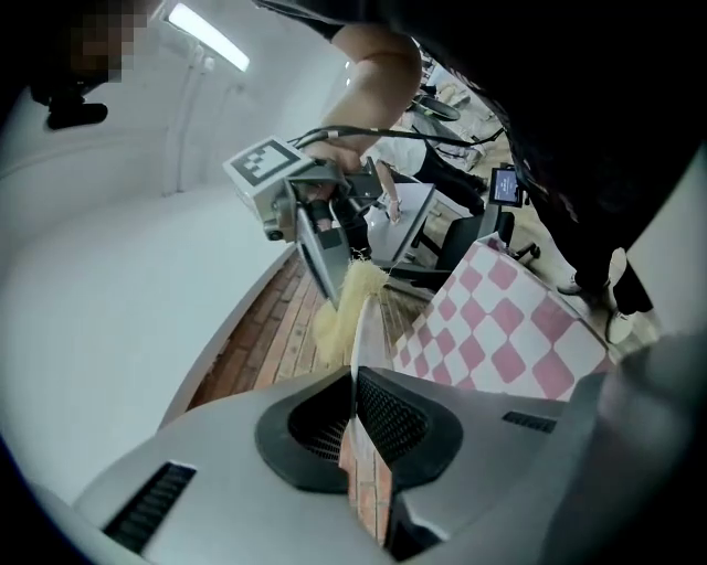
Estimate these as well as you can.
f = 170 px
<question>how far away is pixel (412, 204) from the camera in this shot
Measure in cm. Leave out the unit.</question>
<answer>112.8</answer>
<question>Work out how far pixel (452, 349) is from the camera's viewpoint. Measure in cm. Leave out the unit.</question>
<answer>45.2</answer>
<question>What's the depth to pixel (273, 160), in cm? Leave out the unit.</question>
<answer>12.5</answer>
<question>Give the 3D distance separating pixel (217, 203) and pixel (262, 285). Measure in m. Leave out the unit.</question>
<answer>1.092</answer>
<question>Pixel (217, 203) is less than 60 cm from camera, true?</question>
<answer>no</answer>
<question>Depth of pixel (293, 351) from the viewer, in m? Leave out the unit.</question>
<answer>0.596</answer>
